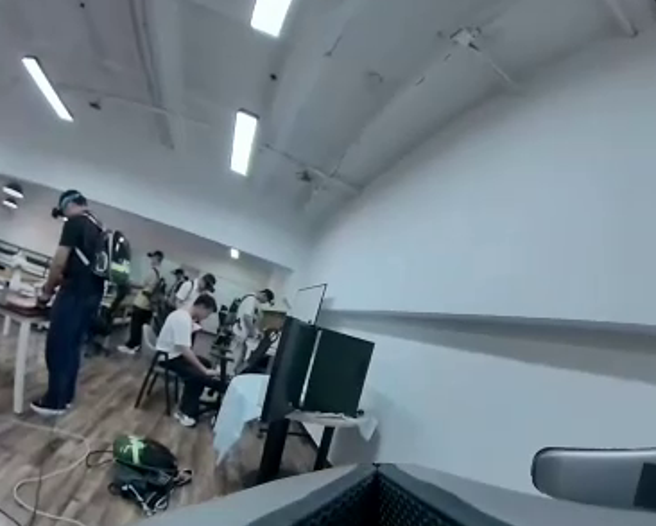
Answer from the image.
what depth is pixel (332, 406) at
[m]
1.407 m
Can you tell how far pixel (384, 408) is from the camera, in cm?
162.9 cm
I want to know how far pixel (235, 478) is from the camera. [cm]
153.4 cm
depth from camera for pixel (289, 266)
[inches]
191.9 in
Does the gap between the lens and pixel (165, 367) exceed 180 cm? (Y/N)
Y
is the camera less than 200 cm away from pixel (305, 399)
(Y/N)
Y
